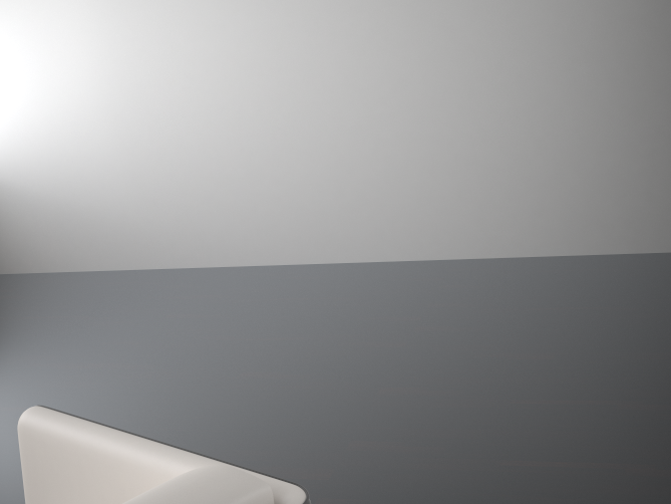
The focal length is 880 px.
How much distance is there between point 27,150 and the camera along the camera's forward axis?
6.88m

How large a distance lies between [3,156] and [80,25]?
124 centimetres

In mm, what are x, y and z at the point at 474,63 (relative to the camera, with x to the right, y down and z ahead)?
(941, -1259, 5839)

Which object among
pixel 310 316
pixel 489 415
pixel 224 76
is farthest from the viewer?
pixel 224 76

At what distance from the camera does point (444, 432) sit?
3407mm

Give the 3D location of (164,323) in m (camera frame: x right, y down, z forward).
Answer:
(-0.99, 0.41, 5.25)

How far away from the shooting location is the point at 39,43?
666 centimetres

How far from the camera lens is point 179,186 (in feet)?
21.7

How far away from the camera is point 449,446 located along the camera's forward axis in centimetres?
329

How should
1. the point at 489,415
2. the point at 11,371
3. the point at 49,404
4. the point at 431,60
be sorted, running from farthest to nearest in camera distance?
the point at 431,60 → the point at 11,371 → the point at 49,404 → the point at 489,415

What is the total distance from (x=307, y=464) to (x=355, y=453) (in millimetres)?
179

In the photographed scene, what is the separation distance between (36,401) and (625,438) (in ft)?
8.35

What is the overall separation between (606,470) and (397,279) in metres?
2.85

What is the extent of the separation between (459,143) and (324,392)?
261cm

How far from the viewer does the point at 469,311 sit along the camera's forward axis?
491 cm

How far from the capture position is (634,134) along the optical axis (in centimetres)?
568

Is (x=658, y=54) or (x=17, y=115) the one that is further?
(x=17, y=115)

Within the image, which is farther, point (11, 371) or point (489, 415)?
point (11, 371)

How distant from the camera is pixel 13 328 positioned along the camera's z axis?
5.46m

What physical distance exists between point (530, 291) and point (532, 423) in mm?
1863

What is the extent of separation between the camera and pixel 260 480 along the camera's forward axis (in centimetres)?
155

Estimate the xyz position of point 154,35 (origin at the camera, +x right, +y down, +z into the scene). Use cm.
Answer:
(-134, -159, 640)
